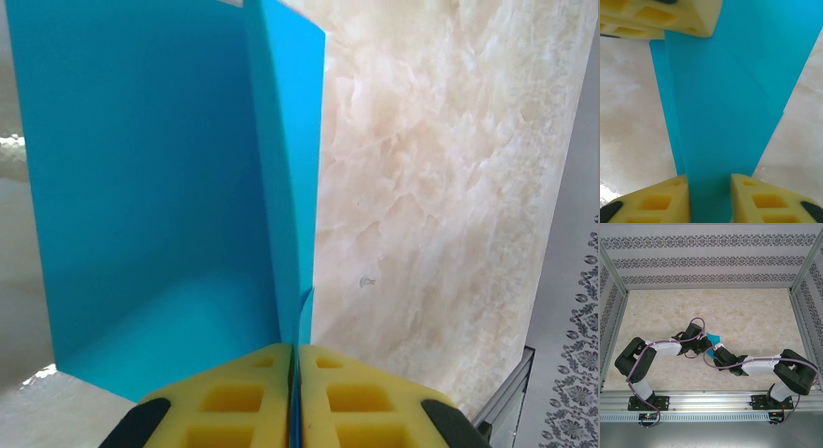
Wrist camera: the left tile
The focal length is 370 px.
Question: Do you need to move left to be aligned with the paper at (149, 186)? True or false?
Answer: true

Question: How much up-down offset separates the paper at (149, 186) from the TCP's approach line in the tool frame? No need to be exact. Answer in a sentence.
Answer: To line the gripper up with the paper at (149, 186) in its own frame, it must move 4 centimeters up.

